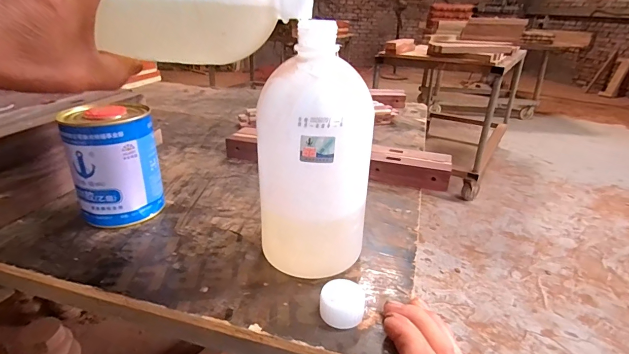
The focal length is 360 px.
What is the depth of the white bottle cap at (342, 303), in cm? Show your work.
Endpoints: (341, 278), (341, 329)
True size ≈ 3.9 cm
Apparent size = 329 - 278 = 51 px
Depth = focal length * true size / apparent size = 360 * 3.9 / 51 = 27.5 cm
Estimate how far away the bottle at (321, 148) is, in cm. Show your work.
Endpoints: (314, 19), (314, 278)
True size ≈ 21.1 cm
Apparent size = 278 - 19 = 259 px
Depth = focal length * true size / apparent size = 360 * 21.1 / 259 = 29.3 cm
